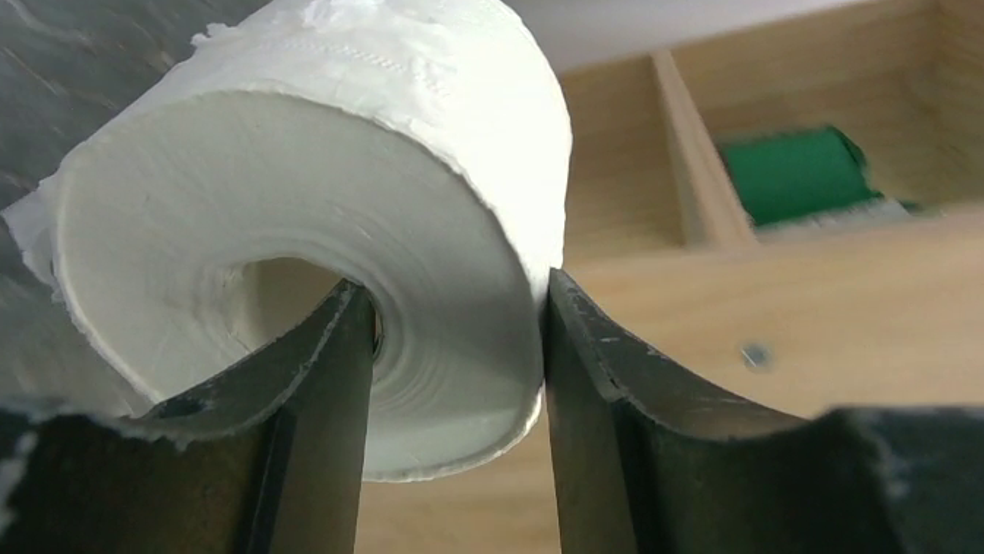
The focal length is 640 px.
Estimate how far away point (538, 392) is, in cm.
13.8
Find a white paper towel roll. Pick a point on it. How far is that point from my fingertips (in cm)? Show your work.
Where the fingertips would meet: at (460, 284), depth: about 14.9 cm
White paper towel roll: at (348, 143), depth: about 11.0 cm
Ahead = object depth - fingertip depth = 11.0 - 14.9 = -3.9 cm
Right of the fingertips: about -1.9 cm
Down from the fingertips: about -2.9 cm
Straight-line distance = sqrt(ahead^2 + right^2 + down^2) = sqrt((-3.9)^2 + (-1.9)^2 + (-2.9)^2) = 5.2 cm
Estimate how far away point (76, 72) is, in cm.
22.2
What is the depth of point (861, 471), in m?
0.04
